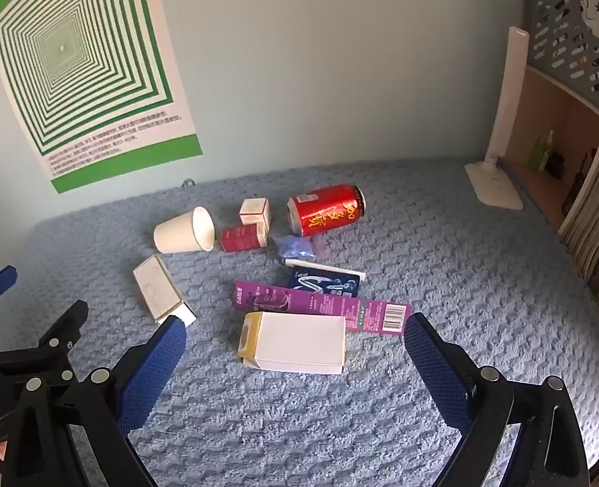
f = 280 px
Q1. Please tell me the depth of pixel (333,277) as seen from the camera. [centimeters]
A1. 35.6 centimeters

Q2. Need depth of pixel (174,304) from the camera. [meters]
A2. 0.315 meters

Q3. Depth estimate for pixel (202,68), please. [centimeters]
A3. 39.5 centimeters

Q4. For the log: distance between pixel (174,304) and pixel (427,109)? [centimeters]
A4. 57.1 centimeters

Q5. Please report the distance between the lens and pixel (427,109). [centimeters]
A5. 46.8 centimeters

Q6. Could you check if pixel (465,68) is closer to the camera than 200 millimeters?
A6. no

